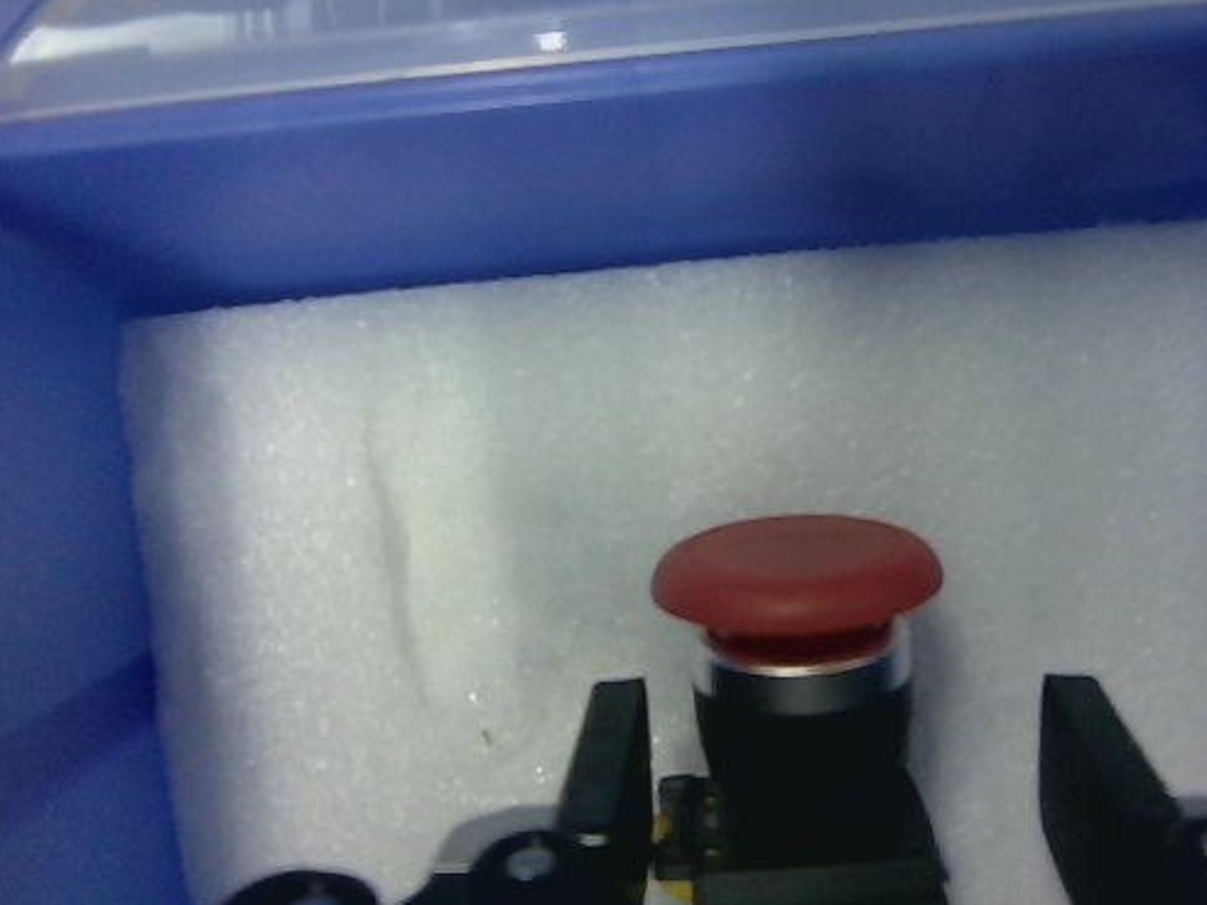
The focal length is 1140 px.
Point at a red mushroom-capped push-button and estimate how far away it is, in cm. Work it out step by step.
Location: (793, 587)
Edge pixels: (651, 591), (938, 591)
Size in the image = 938 - 651 = 287 px
Physical size ≈ 3.7 cm
Depth = focal length * physical size / size in the image = 1140 * 3.7 / 287 = 14.7 cm
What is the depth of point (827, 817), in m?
0.14
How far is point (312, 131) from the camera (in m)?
0.14
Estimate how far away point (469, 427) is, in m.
0.17
